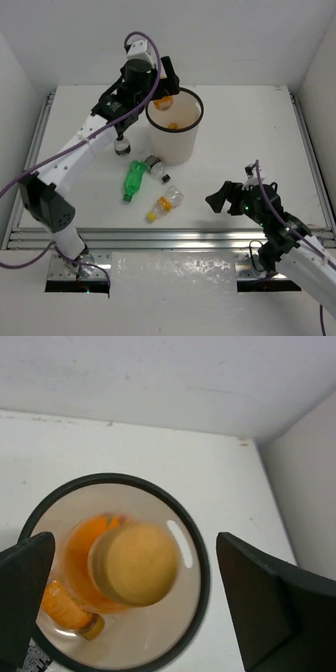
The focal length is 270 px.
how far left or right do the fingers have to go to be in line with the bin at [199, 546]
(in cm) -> 6.6 to the right
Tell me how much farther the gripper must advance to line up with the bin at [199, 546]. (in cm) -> 7.7
